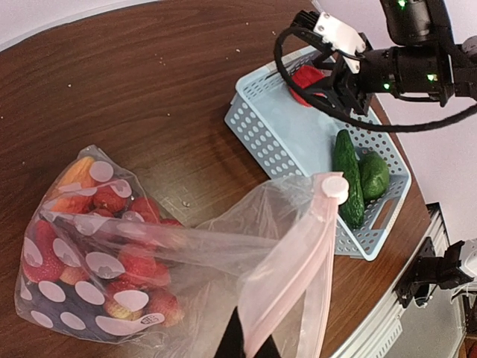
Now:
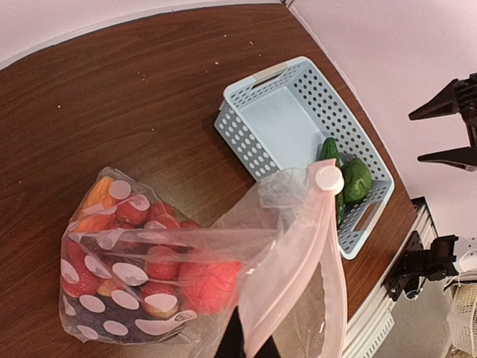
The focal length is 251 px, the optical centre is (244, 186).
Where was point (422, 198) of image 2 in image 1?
[437, 203]
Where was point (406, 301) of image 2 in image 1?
[415, 308]
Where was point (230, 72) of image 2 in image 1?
[252, 61]
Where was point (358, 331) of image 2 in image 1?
[366, 337]
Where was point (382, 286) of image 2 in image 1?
[394, 291]
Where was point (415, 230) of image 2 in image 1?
[428, 236]
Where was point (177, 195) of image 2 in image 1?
[190, 184]
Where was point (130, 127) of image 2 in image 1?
[145, 111]
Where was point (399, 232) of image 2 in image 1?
[413, 237]
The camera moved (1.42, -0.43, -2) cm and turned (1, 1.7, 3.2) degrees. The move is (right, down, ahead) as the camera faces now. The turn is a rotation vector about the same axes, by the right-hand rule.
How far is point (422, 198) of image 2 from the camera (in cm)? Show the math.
Same point in image 1: (437, 203)
Lens distortion: too large to triangulate
Estimated depth ≈ 60.4 cm
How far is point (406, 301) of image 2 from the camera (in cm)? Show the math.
Same point in image 1: (415, 308)
Lens distortion: too large to triangulate
Estimated depth ≈ 48.1 cm
